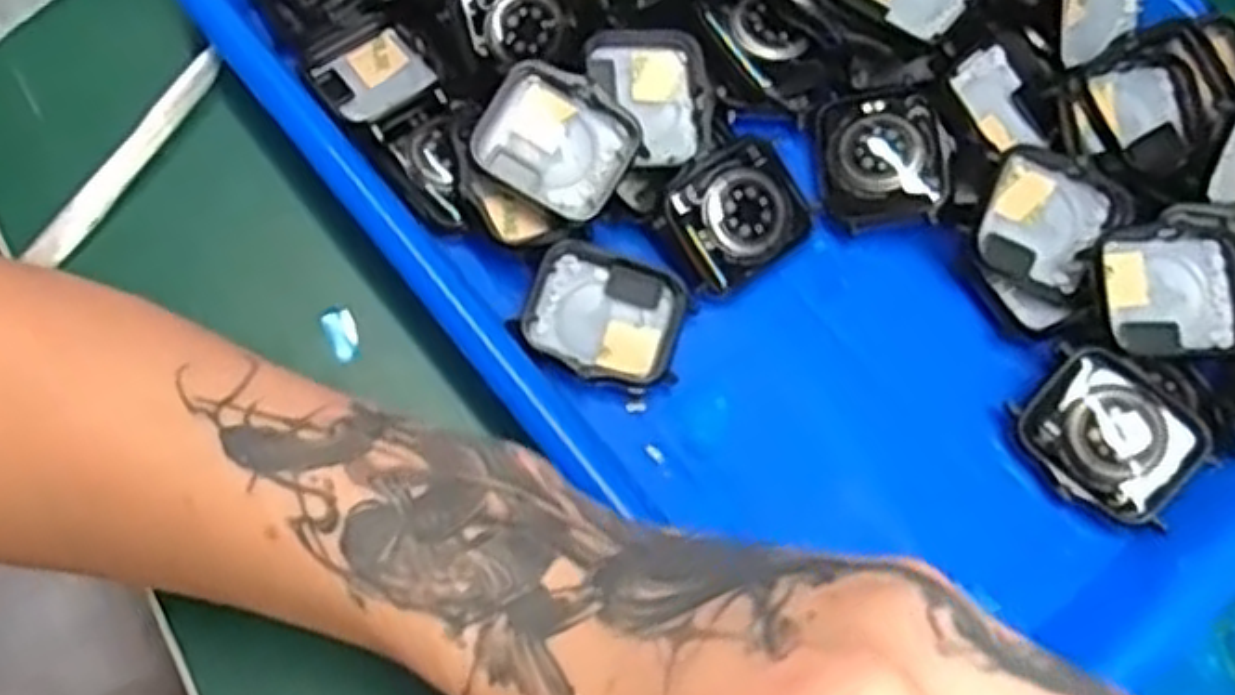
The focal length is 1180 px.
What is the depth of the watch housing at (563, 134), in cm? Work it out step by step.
Endpoints: (491, 98), (621, 181)
Actual size ≈ 4.4 cm
Apparent size = √((621 − 491)² + (181 − 98)²) = 154 px
Depth = focal length × actual size / apparent size = 1180 × 4.4 / 154 = 33.7 cm
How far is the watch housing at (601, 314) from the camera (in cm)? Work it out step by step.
Endpoints: (528, 290), (677, 345)
Actual size ≈ 4.5 cm
Apparent size = √((677 − 528)² + (345 − 290)²) = 159 px
Depth = focal length × actual size / apparent size = 1180 × 4.5 / 159 = 33.4 cm
